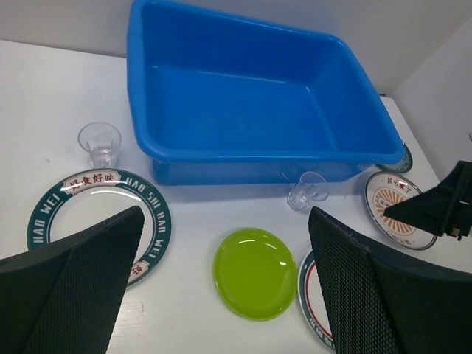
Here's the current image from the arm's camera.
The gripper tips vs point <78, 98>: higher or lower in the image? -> lower
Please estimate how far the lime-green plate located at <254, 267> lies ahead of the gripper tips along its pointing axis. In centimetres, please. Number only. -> 11.7
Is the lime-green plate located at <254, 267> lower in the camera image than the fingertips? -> yes
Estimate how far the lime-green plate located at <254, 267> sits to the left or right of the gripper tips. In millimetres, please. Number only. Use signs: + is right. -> +37
